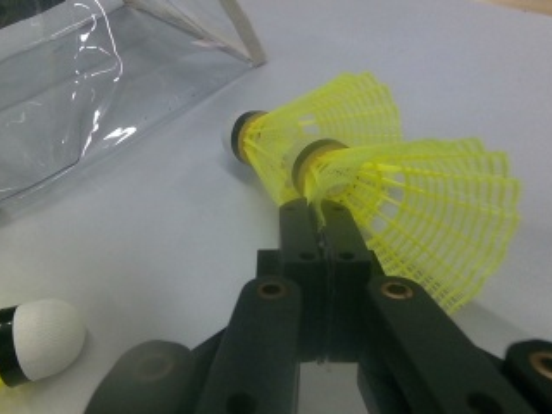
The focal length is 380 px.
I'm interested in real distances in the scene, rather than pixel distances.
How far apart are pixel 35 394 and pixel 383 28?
0.283 m

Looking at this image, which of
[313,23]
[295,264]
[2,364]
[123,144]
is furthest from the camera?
[313,23]

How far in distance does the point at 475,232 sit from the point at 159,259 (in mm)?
125

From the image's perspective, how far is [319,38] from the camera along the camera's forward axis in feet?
0.873

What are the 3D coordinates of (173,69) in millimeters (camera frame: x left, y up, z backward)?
(73, 98, -266)

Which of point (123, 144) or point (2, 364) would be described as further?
point (123, 144)

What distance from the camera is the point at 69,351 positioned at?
13.0 cm

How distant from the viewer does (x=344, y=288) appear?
0.078m

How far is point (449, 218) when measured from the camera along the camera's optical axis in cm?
13.4

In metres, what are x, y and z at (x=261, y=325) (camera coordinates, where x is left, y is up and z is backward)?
(0.002, -0.020, -0.062)

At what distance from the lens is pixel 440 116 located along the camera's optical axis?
0.641 feet

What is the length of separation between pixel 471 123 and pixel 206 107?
0.150 meters

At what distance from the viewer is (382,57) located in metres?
0.239

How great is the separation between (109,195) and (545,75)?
24.4cm

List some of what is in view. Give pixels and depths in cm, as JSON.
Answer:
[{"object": "yellow shuttlecock", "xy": [420, 214], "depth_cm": 14.0}]

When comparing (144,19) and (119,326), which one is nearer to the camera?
(119,326)

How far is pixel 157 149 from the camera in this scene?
0.212 metres

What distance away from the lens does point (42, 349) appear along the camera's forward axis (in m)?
0.122
